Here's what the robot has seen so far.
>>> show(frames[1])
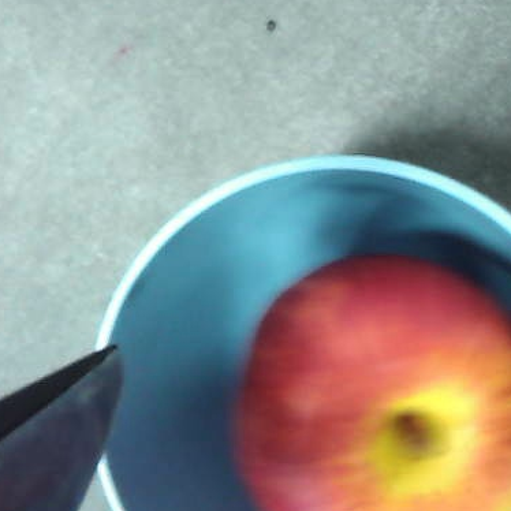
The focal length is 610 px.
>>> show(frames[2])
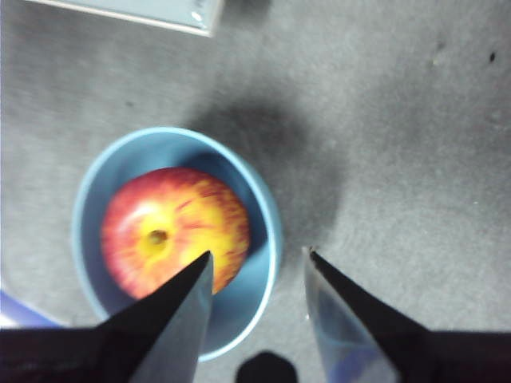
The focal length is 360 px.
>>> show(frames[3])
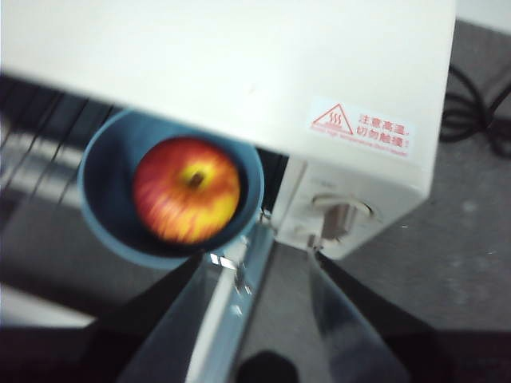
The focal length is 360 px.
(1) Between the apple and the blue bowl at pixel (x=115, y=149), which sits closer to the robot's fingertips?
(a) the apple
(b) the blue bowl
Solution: a
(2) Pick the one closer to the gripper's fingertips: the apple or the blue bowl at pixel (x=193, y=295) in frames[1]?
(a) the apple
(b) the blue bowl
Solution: a
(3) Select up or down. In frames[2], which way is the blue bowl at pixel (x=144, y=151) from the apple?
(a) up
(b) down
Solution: a
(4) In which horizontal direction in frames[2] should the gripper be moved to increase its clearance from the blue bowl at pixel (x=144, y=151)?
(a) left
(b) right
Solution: b
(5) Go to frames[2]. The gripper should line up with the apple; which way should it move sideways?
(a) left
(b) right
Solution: a
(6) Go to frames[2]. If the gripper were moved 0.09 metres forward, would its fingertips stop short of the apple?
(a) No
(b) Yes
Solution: a
